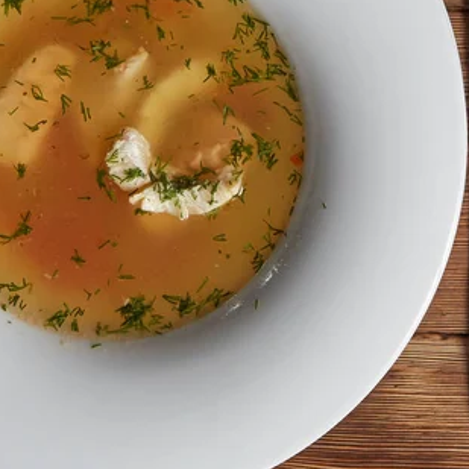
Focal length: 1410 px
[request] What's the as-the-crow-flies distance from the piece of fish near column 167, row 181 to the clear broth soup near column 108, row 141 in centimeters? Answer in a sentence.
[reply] Measured point to point, the piece of fish near column 167, row 181 and the clear broth soup near column 108, row 141 are 2.8 cm apart.
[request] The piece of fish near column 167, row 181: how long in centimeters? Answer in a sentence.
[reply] The real-world length of the piece of fish near column 167, row 181 comes to approximately 5.1 cm.
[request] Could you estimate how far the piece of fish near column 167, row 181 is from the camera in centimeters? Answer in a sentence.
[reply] The distance between the lens and the piece of fish near column 167, row 181 is 55.6 cm.
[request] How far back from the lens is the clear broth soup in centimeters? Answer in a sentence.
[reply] The estimated depth of the clear broth soup from the camera is 55.7 cm.
